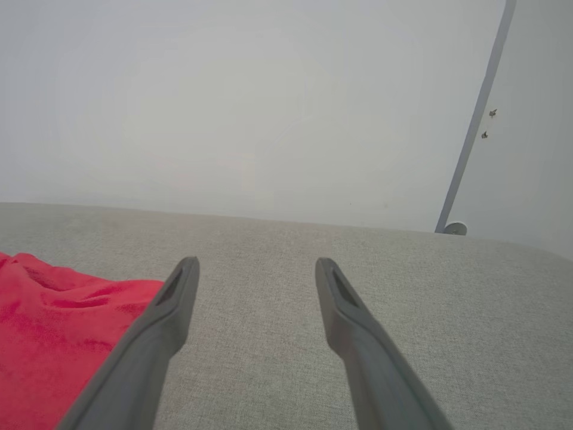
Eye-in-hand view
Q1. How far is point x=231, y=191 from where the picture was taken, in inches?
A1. 24.2 in

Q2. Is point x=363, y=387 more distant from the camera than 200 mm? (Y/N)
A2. N

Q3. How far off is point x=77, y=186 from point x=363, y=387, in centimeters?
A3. 79.7 cm

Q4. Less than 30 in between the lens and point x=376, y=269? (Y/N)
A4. Y

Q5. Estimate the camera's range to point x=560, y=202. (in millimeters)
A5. 592 mm

